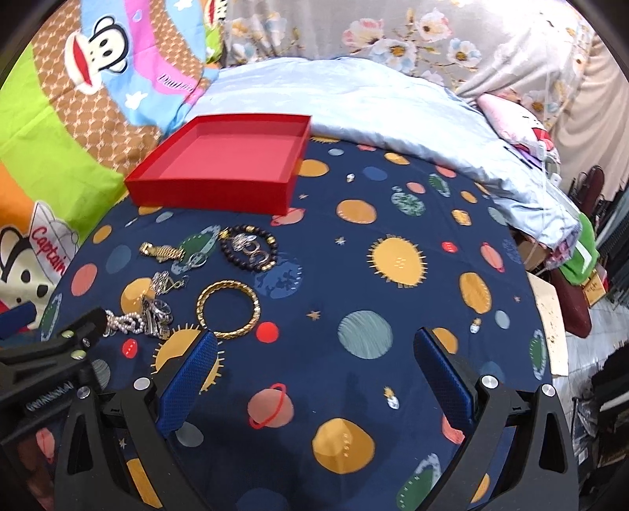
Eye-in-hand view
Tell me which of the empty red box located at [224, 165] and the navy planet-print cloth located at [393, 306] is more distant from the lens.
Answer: empty red box
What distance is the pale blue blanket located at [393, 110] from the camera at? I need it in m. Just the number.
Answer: 0.529
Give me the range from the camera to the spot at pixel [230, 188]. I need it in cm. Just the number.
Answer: 25.5
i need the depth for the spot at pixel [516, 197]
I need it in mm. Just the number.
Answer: 427
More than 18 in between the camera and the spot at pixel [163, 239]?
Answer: no
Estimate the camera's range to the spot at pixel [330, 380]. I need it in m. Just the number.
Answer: 0.183
